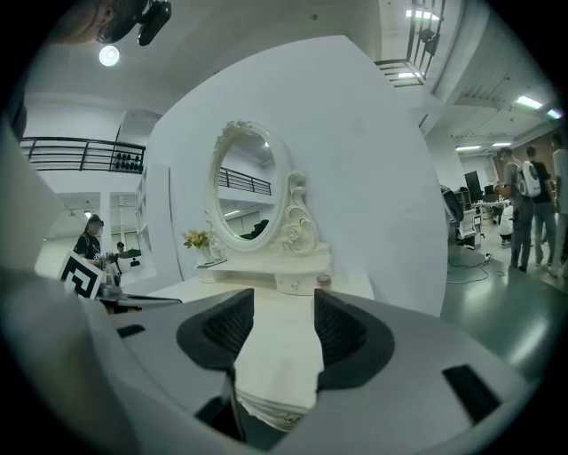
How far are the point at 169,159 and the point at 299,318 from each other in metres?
1.840

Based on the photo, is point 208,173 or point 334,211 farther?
point 208,173

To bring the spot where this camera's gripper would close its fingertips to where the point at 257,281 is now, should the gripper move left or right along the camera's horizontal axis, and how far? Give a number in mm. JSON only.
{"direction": "left", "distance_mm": 109}

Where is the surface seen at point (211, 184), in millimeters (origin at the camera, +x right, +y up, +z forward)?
(-431, 249, 729)

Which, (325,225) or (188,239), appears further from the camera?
(188,239)

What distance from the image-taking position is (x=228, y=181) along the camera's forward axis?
2.392ft

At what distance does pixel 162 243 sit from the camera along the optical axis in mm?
1013

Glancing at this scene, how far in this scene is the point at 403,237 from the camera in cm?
36.6

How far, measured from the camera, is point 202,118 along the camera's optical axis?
828mm

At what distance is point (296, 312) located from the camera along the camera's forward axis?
305mm

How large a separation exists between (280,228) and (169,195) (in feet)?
4.401

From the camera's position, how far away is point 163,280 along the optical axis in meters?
0.953

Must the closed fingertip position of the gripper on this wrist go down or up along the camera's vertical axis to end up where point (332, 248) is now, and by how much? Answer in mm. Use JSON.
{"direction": "down", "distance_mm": 32}

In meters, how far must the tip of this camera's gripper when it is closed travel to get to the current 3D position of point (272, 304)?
0.316

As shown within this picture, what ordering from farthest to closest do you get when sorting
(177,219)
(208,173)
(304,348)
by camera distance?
(177,219) → (208,173) → (304,348)

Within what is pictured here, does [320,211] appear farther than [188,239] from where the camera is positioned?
No

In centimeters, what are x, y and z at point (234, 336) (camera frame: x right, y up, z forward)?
(-3.6, -8.1, 7.9)

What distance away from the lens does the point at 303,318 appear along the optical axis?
0.277m

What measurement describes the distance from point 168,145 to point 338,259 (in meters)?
2.112

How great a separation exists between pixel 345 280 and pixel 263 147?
655 millimetres

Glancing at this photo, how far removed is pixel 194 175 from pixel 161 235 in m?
0.693

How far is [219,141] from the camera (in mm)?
641

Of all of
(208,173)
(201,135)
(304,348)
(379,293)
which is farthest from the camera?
(201,135)

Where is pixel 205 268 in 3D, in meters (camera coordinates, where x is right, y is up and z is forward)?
(-0.396, -0.218, 0.607)

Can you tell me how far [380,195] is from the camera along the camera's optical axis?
1.296 ft

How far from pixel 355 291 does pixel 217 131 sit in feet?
3.680

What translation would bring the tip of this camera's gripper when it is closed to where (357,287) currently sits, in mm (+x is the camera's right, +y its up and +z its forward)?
(227, -131, 244)
